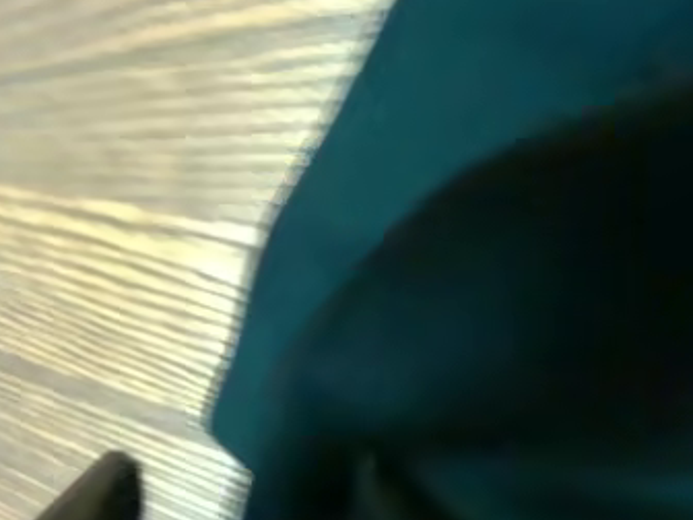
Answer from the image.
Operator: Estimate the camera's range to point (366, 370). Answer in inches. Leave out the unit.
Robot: 7.7
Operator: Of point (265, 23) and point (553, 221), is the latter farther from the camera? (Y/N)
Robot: N.
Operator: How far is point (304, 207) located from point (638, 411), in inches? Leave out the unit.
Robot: 4.4
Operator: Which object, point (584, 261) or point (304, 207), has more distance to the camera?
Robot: point (304, 207)
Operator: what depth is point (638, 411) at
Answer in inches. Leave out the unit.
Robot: 7.0
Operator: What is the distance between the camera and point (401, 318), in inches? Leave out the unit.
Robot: 7.6
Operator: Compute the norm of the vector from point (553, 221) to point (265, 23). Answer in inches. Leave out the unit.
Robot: 4.6
